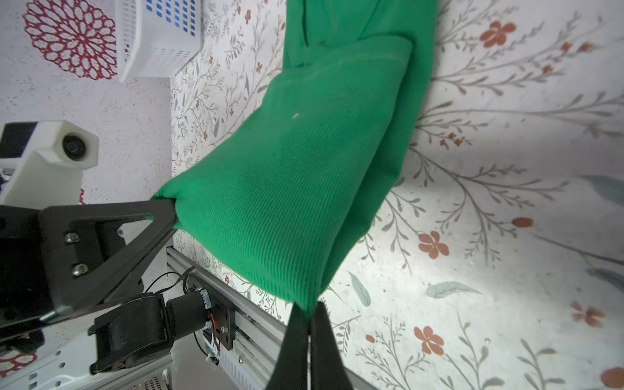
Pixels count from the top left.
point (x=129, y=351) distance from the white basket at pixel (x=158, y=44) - 434 mm
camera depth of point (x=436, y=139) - 146 mm
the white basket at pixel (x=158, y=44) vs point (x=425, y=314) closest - Point (x=425, y=314)
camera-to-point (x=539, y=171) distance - 113 mm
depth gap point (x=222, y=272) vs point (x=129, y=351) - 94 mm
